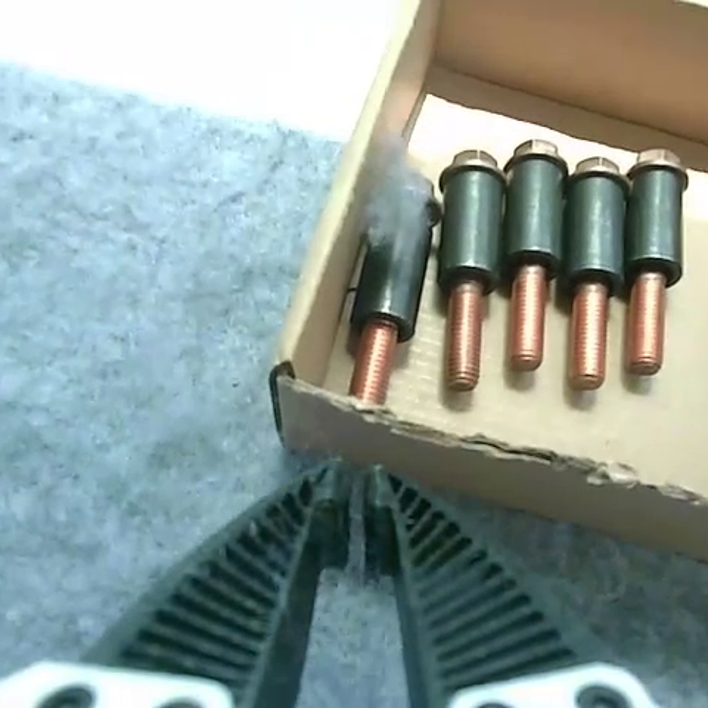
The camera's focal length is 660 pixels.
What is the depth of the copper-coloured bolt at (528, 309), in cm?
19.3
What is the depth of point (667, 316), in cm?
20.7
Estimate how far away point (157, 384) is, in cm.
17.4
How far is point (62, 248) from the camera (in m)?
0.187
